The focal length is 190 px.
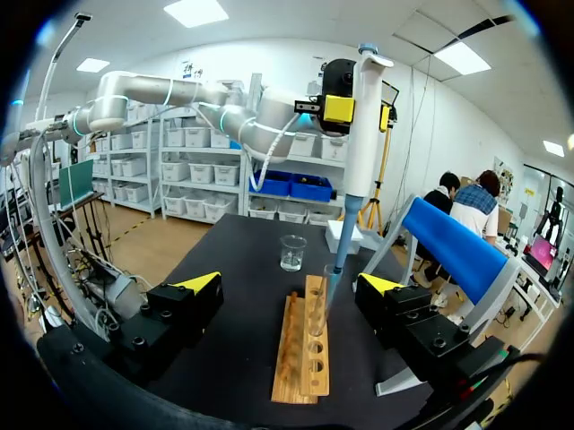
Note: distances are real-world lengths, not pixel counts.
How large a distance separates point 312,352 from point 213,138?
2.13m

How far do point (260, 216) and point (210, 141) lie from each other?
1.07m

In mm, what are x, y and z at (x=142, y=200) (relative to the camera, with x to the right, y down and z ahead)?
(-2347, -158, 2309)

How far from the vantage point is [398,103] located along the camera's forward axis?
1.97 m

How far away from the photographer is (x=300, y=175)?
2384 mm

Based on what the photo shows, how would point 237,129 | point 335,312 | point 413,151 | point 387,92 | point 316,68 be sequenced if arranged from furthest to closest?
point 413,151 > point 316,68 > point 387,92 > point 237,129 > point 335,312

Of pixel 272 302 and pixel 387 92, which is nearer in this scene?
pixel 272 302

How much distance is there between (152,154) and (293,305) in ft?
8.76

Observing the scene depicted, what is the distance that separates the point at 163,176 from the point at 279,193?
1508 mm

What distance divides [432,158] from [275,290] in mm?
2935

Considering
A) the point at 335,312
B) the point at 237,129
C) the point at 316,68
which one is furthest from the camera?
the point at 316,68

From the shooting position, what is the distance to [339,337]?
0.995 ft

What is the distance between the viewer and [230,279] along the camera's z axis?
1.412 feet

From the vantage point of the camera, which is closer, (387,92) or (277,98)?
(277,98)

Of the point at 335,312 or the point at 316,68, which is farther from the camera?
the point at 316,68

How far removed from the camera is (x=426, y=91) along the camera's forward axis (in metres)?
1.84

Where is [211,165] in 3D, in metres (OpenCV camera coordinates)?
(-0.893, -0.503, 1.949)

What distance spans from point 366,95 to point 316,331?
11.49 inches

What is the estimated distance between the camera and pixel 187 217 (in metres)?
2.12

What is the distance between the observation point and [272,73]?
6.493 ft

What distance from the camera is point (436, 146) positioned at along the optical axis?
2.10 meters

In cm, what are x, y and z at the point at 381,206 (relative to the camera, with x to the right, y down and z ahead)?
(127.2, -5.3, 245.3)

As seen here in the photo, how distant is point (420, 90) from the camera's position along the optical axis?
1.84 m
